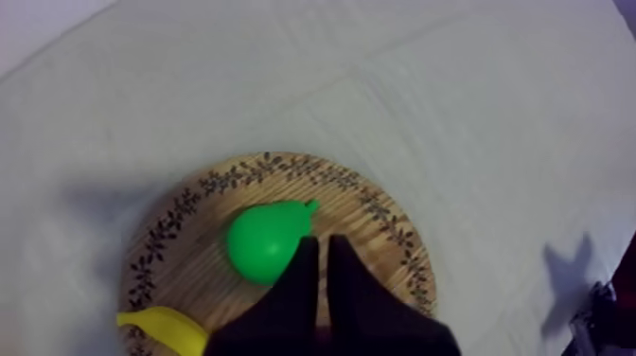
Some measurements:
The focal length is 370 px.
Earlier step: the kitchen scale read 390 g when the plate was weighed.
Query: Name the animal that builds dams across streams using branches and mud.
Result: The beaver
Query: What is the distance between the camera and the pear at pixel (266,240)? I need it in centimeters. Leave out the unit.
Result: 29.6
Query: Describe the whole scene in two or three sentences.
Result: A camera looks down at a pale, whitish surface with a round wooden plate decorated with a leafy pattern around its rim. A bright green pear-shaped object rests on the plate, and a yellow object like a banana lies at its lower left edge. Dark gripper fingers reach in from the bottom, and a dark object and a shadow appear at the right.
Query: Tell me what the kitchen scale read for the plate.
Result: 390 g
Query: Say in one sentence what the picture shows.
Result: A round wooden plate with a dark leafy border sits on a pale surface, holding a green pear-shaped object and a yellow banana-like object, with dark gripper fingers in front.
